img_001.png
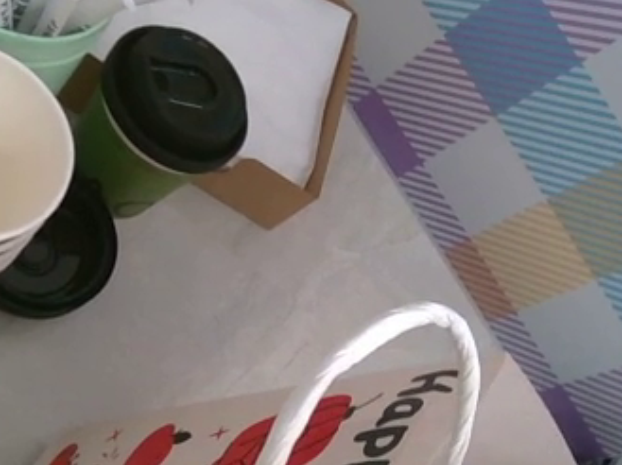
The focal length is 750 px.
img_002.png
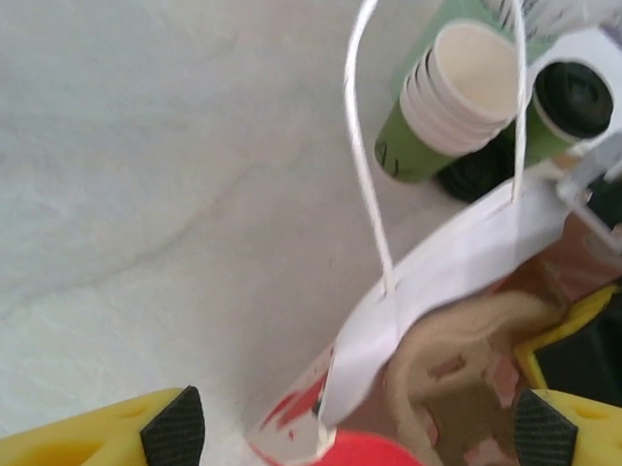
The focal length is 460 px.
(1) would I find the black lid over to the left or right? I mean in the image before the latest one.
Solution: Left.
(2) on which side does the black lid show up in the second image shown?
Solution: Right.
